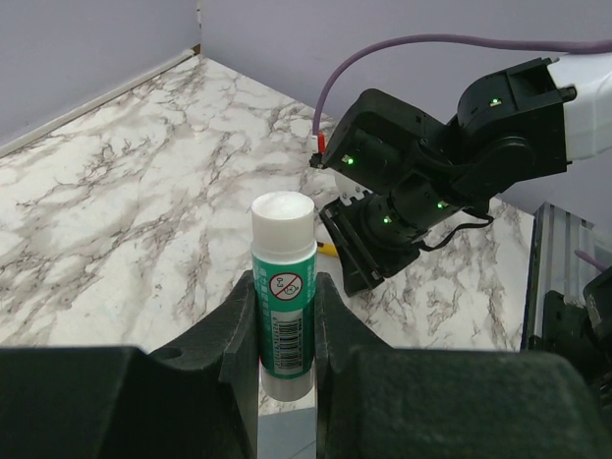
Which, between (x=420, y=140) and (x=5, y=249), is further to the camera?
(x=5, y=249)

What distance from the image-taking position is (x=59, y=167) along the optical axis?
1.689 feet

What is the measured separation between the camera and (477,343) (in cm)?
47.8

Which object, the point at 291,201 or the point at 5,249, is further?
the point at 5,249

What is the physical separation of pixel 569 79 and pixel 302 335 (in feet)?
0.856

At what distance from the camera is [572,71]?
0.810 feet

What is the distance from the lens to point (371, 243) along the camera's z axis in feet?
1.277

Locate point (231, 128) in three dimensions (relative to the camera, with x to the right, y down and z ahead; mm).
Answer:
(-125, -170, 647)

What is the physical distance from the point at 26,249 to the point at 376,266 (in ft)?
1.274

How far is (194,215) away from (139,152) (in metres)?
0.143

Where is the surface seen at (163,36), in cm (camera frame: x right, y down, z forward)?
(-26.6, -35.9, 71.6)

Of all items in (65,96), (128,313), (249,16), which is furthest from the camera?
(249,16)

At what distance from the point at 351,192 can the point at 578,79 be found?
212 millimetres

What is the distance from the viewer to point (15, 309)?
1.265 ft

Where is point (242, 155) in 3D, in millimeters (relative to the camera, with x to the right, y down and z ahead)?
(-101, -116, 608)

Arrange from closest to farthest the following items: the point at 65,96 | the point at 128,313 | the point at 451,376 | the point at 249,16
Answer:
the point at 451,376 < the point at 128,313 < the point at 65,96 < the point at 249,16

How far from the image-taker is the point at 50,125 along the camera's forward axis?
0.558 meters

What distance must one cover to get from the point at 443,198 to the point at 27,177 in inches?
19.92

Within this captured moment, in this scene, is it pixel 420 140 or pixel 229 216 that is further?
pixel 229 216

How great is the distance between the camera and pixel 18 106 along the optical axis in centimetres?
52.8

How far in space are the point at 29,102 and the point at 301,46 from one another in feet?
1.467

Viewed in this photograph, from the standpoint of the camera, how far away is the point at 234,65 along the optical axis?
80.8 centimetres

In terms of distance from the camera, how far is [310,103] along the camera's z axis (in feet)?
2.509
